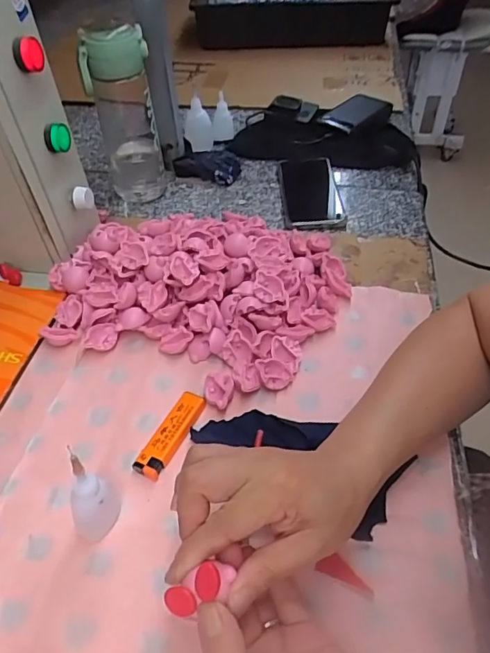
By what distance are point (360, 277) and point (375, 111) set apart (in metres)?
0.37

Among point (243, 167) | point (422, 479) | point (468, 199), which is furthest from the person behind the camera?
point (468, 199)

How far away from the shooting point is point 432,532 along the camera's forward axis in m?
0.34

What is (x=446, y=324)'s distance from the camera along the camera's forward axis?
38.8 cm

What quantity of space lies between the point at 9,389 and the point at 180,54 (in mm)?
803

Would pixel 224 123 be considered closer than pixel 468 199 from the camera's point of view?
Yes

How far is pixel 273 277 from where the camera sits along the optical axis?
1.532 ft

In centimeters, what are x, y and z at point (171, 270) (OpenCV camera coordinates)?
(-7.2, -5.5, 46.8)

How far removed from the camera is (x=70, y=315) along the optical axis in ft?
1.60

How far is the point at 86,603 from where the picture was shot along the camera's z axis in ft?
1.05

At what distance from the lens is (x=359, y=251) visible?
558 millimetres

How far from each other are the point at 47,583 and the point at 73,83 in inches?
39.83

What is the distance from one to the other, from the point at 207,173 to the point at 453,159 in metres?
1.51

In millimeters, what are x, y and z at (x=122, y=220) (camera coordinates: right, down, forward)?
(-160, -139, 626)

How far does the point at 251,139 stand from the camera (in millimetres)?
728

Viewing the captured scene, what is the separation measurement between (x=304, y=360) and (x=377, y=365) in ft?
0.22

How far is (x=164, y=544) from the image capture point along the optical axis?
345 millimetres

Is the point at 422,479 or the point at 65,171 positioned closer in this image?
the point at 422,479

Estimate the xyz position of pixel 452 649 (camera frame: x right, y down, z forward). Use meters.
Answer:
(0.129, 0.202, 0.298)

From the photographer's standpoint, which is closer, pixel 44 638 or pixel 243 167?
pixel 44 638

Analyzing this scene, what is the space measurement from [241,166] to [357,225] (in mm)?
210

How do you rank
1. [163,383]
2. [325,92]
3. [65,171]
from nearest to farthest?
[163,383], [65,171], [325,92]

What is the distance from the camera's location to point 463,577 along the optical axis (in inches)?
12.70
